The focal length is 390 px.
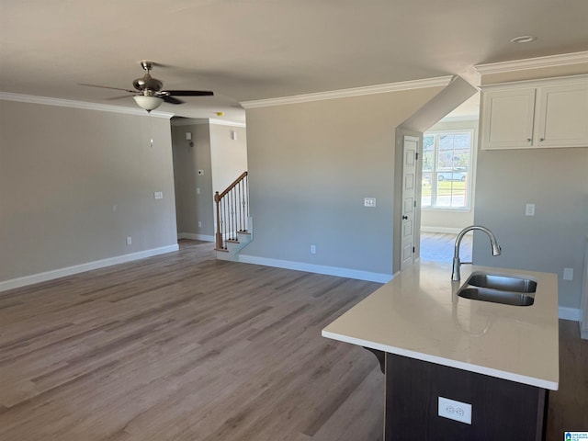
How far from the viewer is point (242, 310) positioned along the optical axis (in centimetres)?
453

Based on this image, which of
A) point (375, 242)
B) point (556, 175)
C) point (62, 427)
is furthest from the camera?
point (375, 242)

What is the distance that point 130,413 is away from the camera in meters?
2.63

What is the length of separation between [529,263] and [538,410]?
325 centimetres

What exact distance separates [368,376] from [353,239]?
9.18 ft

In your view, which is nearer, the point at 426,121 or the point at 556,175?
the point at 556,175

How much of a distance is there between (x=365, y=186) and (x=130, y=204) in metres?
4.16

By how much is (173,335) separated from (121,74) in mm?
2876

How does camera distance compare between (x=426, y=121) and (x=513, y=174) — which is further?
(x=426, y=121)

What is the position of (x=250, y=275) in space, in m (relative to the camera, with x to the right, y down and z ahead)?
(-0.68, 0.85, 6.02)

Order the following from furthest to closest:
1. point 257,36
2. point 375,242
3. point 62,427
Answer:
point 375,242
point 257,36
point 62,427

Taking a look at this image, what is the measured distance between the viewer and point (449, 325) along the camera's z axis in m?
1.73

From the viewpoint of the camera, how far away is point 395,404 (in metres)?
1.70

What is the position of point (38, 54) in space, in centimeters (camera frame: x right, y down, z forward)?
(-230, -149, 349)

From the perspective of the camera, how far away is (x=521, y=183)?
4145 millimetres

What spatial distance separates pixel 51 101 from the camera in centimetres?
566

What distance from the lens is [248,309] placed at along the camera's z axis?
4555 millimetres

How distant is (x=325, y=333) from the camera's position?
1.71 m

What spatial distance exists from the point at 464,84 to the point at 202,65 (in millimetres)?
3287

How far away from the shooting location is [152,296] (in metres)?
5.08

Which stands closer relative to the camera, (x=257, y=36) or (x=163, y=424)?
(x=163, y=424)

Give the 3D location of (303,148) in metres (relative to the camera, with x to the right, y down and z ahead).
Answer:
(0.15, -1.10, 5.93)

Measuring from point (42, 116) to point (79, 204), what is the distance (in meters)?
1.38
